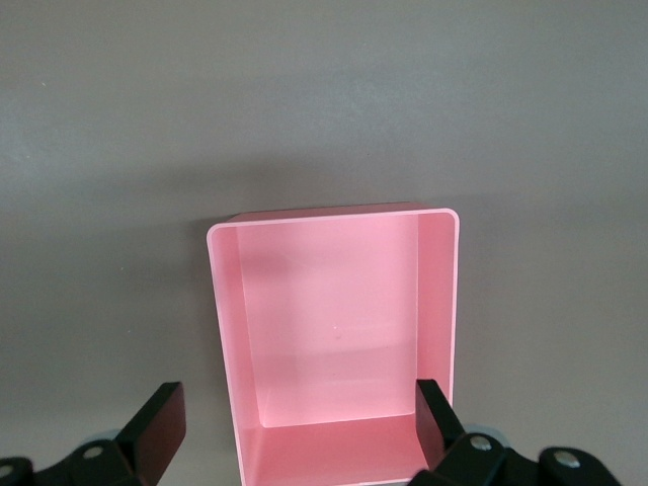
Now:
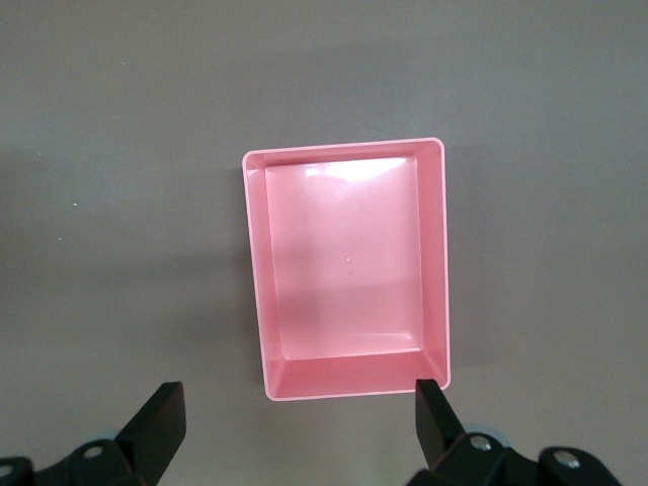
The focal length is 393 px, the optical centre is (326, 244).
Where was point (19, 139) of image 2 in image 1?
out of view
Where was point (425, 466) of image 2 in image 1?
on the gripper
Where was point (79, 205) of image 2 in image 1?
[0, 262]
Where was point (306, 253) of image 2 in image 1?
[286, 315]
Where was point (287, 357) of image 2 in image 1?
[265, 425]
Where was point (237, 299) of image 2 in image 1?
[206, 366]
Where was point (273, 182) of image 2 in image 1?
[246, 235]
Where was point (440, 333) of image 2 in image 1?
hidden
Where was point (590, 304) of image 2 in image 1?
[597, 362]
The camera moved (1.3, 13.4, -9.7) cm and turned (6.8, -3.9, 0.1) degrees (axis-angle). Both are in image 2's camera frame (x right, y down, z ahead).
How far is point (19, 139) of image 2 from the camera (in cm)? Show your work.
Match in image 1: out of view, so can't triangulate
Estimated depth ≈ 55.9 cm
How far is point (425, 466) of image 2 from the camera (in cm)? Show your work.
Match in image 1: it moves with the camera, so can't triangulate
Estimated depth ≈ 62.5 cm
